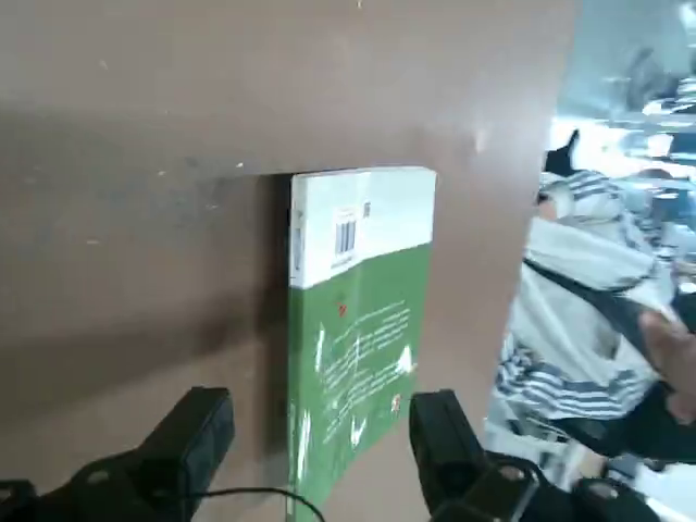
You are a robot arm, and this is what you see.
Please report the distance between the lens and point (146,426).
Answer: 0.226m.
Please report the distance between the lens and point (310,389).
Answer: 0.263m.
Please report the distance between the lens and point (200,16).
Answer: 0.190m.
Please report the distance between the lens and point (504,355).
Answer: 0.843m.
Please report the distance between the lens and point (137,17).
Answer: 0.172m.
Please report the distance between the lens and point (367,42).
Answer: 0.272m.
